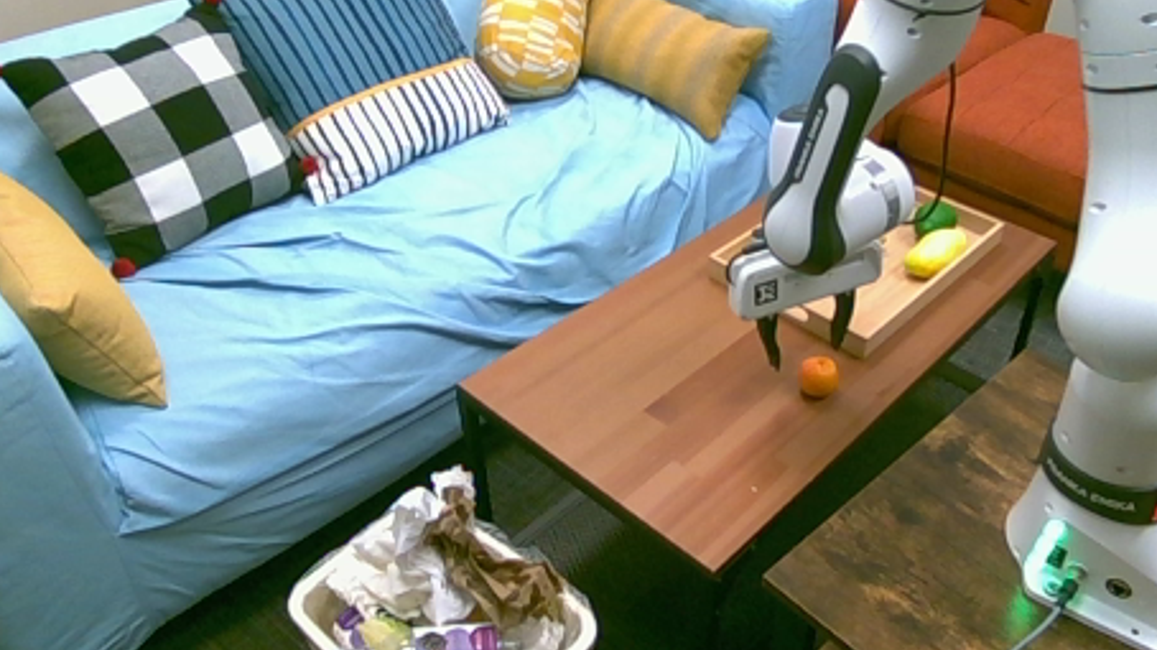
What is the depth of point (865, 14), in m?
0.93
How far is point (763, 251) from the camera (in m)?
1.20
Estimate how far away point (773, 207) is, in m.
1.05
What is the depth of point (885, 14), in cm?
91.0
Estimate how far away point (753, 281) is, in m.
1.20
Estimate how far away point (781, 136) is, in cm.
111.8
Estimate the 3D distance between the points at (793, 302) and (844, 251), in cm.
20.6
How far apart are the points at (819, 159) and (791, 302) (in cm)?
29.0
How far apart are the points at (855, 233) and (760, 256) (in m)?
0.18
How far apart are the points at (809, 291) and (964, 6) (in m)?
0.44
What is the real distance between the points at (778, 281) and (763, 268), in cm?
3.3
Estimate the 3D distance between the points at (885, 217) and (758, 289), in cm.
20.1
